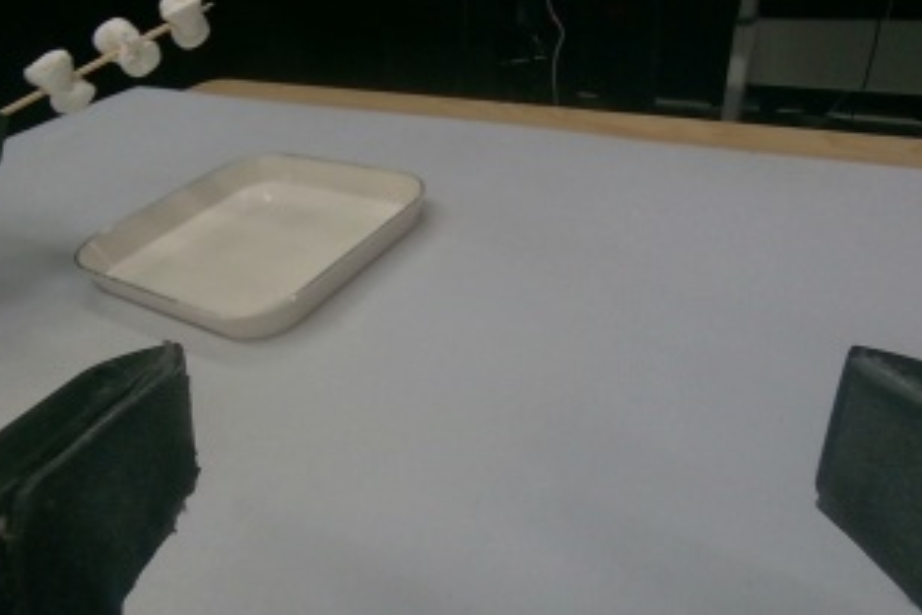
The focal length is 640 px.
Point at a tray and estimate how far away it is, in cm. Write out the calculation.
Pixel: (237, 252)
Edge pixels: (147, 305), (394, 172)
Size in pixels = √((394 − 147)² + (305 − 172)²) = 281 px
True size ≈ 15.5 cm
Depth = focal length × true size ÷ size in pixels = 640 × 15.5 ÷ 281 = 35.3 cm
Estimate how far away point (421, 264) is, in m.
0.324
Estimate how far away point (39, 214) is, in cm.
43.0
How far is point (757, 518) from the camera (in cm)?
18.9
